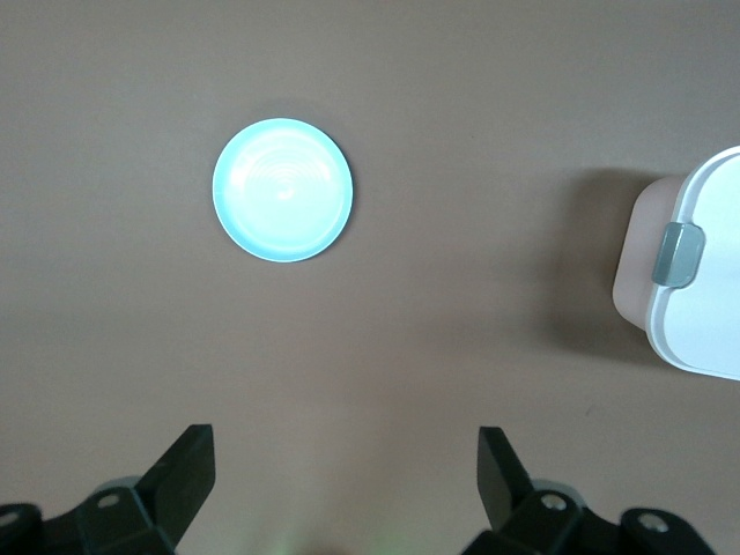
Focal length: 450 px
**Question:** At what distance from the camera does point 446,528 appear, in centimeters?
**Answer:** 68.2 centimeters.

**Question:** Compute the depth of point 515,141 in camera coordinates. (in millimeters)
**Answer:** 581 millimeters.

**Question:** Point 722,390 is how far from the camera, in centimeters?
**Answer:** 63.1 centimeters.

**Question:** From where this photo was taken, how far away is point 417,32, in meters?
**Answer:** 0.562 meters.

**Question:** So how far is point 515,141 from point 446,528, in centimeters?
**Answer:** 57.4 centimeters.

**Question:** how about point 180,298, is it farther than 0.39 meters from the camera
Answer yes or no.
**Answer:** Yes.

